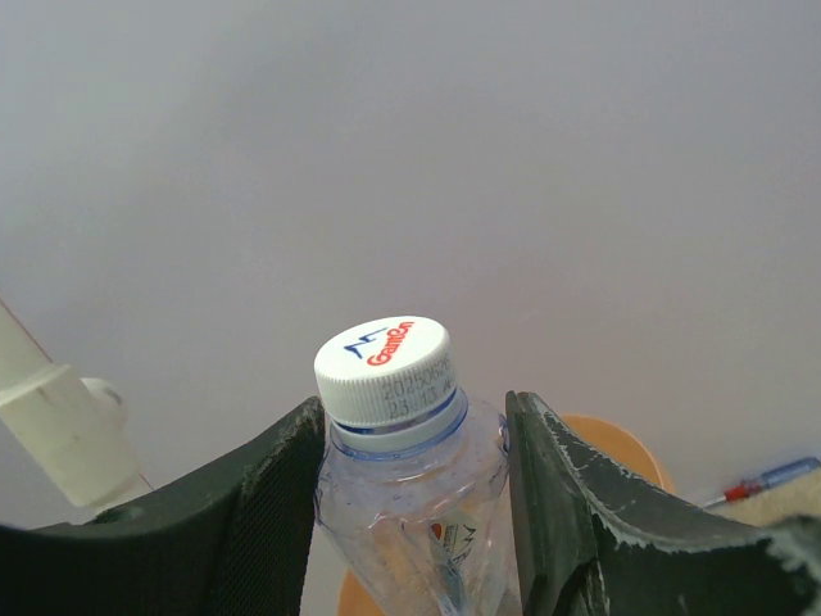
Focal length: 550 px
[request] Set the gripper width for the cap at (384, 365): how wide is it?
[reply] Close to 31 mm.
[request] Between the cap at (384, 365) and the bottle at (413, 499), what's the distance?
[reply] About 31 mm, straight-line.
